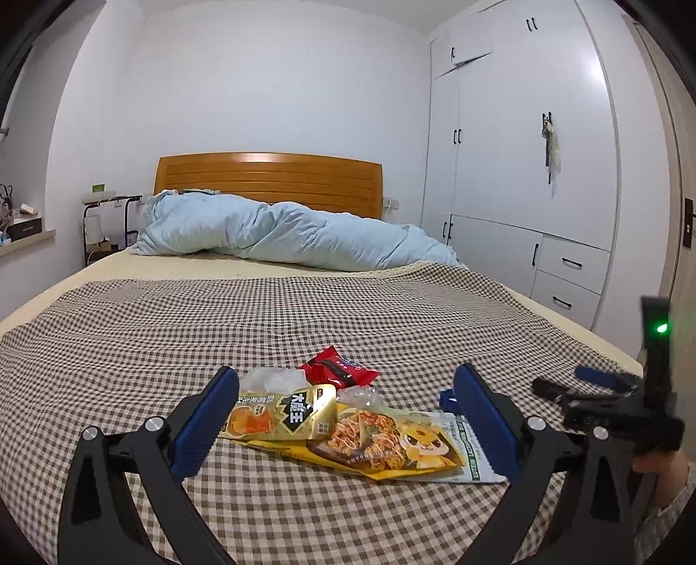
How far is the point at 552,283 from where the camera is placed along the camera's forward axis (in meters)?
1.08

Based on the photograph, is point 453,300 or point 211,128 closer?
point 453,300

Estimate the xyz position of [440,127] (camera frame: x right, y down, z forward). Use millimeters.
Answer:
(818, -1427, 1867)

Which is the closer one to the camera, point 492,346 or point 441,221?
point 492,346

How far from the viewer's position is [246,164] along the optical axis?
1687 millimetres

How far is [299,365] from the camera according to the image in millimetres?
390

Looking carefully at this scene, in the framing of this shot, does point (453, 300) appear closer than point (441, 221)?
Yes

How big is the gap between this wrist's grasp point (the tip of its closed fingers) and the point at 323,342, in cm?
33.6

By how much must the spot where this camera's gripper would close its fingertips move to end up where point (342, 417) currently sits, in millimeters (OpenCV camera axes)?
(-3, 87, 115)

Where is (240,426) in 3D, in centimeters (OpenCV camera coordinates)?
(-10.5, 13.3, 23.1)

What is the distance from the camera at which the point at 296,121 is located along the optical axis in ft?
5.69

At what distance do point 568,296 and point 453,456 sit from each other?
1270 millimetres

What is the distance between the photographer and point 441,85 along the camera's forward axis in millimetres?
1726

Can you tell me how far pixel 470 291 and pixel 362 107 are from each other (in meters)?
1.86

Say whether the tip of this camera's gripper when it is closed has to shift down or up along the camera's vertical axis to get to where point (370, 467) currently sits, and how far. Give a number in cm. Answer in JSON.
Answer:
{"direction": "down", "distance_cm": 12.0}

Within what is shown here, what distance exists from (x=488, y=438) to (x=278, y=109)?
2.23 m

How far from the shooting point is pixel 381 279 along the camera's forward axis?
0.88m

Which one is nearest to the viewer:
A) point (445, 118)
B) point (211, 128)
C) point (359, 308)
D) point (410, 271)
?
point (359, 308)

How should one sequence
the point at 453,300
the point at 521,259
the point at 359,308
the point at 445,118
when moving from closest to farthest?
the point at 359,308, the point at 453,300, the point at 521,259, the point at 445,118

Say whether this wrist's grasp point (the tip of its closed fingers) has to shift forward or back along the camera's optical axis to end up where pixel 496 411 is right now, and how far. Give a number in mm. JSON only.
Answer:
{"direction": "back", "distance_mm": 56}

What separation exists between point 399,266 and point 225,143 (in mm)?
1642

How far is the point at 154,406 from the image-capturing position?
236mm

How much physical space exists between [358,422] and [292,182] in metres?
1.88

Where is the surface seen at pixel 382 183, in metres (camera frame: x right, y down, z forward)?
(0.300, -0.891, 2.020)

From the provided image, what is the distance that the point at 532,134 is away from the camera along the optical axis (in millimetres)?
1025

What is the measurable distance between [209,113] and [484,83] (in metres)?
2.04

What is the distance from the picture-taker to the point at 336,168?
188.5cm
